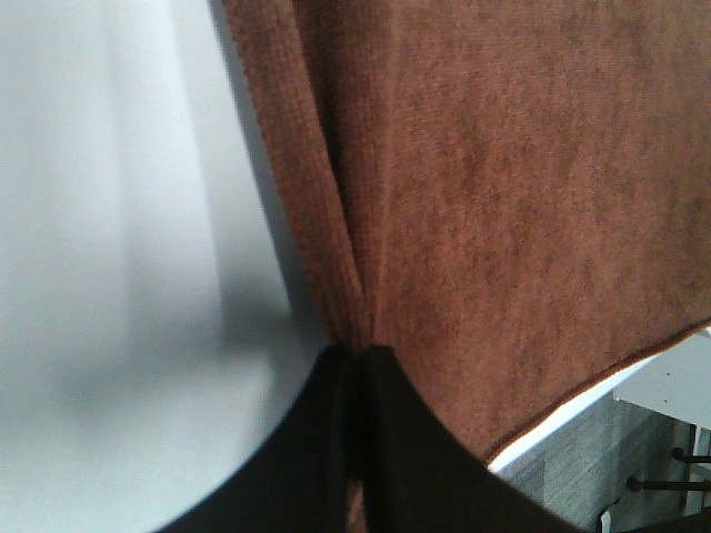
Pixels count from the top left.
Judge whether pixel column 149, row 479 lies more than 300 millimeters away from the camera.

No

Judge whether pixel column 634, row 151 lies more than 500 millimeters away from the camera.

No

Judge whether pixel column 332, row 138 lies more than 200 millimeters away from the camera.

No

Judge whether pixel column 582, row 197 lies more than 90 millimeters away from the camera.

Yes

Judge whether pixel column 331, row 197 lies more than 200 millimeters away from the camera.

No

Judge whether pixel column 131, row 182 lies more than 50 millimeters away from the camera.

Yes

